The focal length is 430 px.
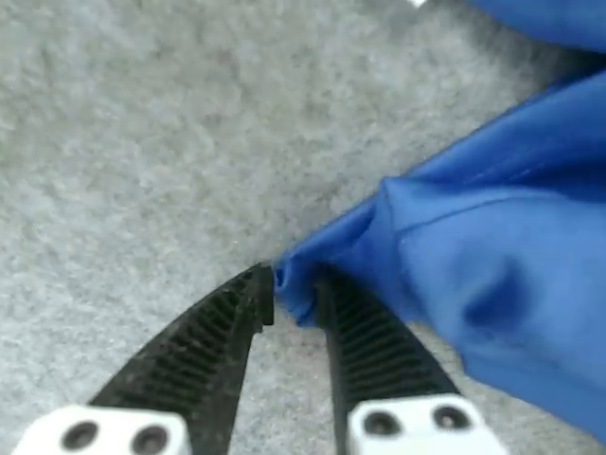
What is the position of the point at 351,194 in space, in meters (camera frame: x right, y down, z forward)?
(0.013, -0.006, 0.102)

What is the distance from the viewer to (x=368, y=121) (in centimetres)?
9.3

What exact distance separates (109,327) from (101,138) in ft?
0.18

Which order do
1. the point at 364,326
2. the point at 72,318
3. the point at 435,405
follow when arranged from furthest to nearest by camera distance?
1. the point at 72,318
2. the point at 364,326
3. the point at 435,405

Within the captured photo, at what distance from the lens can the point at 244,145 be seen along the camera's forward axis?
96 millimetres

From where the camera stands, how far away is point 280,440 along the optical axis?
0.14 metres

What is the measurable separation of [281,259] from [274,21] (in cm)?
5.5

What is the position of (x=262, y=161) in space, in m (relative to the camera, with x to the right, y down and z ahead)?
(-0.008, -0.014, 0.098)

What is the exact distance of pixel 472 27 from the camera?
84 millimetres

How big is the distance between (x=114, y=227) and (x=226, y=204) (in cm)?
2.9

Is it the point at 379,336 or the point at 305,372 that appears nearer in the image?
the point at 379,336

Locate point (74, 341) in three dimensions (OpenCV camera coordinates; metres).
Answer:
(-0.064, 0.034, 0.123)

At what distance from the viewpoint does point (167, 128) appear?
0.311 feet

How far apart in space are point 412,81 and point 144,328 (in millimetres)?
95

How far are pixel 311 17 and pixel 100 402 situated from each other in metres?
0.08

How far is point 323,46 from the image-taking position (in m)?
0.09

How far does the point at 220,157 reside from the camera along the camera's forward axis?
98 millimetres

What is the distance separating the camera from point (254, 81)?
0.294 ft

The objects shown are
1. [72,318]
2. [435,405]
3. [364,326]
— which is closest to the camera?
[435,405]

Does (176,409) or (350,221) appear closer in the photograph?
(176,409)

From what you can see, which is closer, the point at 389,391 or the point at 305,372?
the point at 389,391

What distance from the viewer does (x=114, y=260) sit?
4.38 inches

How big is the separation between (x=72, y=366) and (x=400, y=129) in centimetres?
11.4
